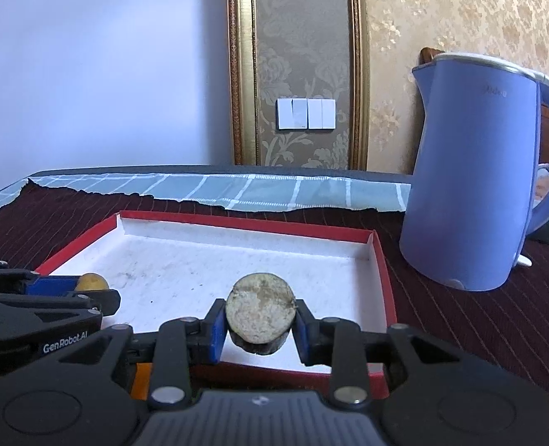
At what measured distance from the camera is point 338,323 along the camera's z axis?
0.308 feet

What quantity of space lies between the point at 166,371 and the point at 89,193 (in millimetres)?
598

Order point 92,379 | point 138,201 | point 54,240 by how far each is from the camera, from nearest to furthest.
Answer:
point 92,379, point 54,240, point 138,201

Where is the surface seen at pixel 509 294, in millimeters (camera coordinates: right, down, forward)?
(255, 74, 258)

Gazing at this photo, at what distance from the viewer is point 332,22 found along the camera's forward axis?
0.768 m

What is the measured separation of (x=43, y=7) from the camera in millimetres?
663

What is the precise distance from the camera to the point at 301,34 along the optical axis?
776mm

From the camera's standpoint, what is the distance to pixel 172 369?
0.065 meters

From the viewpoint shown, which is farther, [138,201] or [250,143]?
[250,143]

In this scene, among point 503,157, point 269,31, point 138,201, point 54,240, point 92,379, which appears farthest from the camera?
point 269,31

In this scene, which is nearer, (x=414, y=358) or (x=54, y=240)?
(x=414, y=358)

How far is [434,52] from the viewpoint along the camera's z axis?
2.746 ft

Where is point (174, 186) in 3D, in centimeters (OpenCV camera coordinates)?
(-18.8, -7.0, 56.3)

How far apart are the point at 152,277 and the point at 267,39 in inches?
29.69

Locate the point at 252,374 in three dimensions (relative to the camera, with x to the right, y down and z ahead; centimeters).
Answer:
(-1.2, 9.1, 17.1)

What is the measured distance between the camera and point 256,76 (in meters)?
0.810

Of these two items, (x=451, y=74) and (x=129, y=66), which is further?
(x=129, y=66)

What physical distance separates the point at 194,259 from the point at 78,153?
884 mm

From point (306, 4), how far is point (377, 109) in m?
0.410

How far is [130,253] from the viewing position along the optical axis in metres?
0.339

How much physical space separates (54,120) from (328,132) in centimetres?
94.0

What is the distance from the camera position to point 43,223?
426 mm

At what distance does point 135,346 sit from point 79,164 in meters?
1.092
